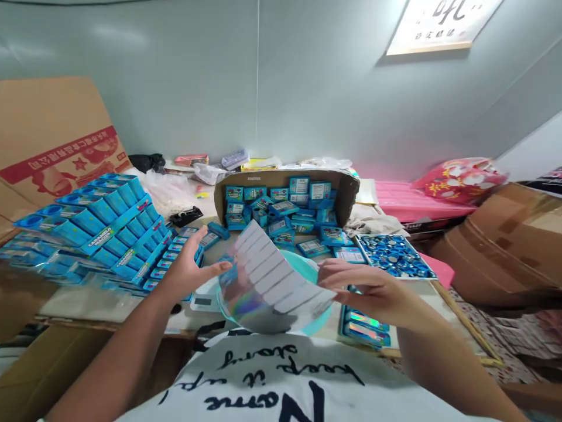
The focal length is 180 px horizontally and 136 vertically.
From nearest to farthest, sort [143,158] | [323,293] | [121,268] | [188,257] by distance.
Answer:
[323,293] < [188,257] < [121,268] < [143,158]

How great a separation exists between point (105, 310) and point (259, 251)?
714 mm

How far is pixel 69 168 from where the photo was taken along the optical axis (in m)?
0.495

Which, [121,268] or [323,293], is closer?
[323,293]

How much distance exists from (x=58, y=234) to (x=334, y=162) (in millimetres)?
1262

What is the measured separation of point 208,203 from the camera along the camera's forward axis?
0.964 m

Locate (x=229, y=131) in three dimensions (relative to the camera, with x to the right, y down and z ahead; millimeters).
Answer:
(-338, -689, 1142)

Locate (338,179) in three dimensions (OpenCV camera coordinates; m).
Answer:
(0.226, -0.176, 0.844)

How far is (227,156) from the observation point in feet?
3.856

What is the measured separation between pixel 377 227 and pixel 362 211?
0.194m

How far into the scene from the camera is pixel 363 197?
1.061m

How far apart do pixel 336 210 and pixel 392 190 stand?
81.6 centimetres

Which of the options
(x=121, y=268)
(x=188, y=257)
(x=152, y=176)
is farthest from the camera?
(x=152, y=176)

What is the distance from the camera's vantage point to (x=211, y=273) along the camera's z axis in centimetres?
25.7

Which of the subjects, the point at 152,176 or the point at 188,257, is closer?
the point at 188,257

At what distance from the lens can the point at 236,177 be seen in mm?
775

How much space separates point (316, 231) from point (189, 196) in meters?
0.674

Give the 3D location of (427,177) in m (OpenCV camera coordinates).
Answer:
(0.919, -0.288, 1.464)

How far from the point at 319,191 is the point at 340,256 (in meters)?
0.338

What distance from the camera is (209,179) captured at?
1003 mm

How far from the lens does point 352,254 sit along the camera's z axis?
75.8 centimetres

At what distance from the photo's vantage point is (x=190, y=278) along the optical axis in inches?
9.78
